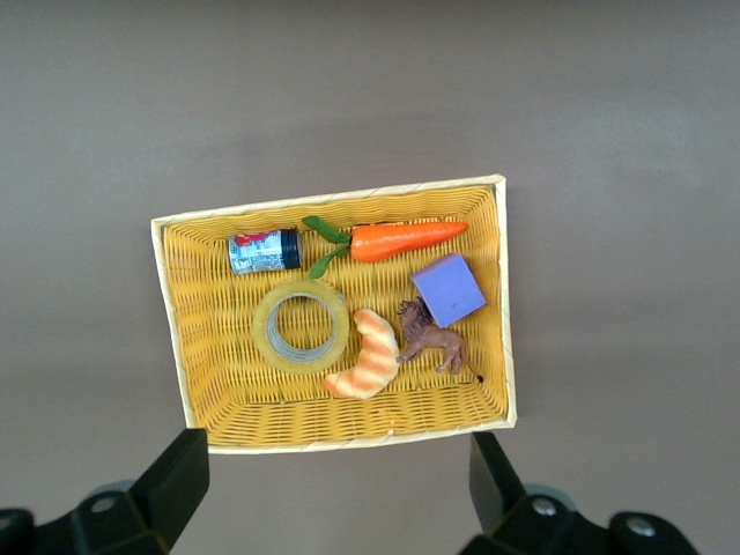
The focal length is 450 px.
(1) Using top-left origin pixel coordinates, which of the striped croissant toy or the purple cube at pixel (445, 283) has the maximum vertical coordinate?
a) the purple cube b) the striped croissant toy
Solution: b)
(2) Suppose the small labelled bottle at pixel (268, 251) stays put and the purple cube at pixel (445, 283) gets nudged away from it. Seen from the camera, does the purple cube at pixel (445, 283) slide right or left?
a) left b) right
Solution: b)
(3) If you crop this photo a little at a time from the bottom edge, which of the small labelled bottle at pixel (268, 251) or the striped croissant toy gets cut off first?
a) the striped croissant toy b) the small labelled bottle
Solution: a)
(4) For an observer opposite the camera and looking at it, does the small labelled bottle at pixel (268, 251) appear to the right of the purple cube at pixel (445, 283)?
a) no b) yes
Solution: b)
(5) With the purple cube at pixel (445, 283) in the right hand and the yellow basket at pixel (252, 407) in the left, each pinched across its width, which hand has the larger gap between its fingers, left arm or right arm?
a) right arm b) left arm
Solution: b)
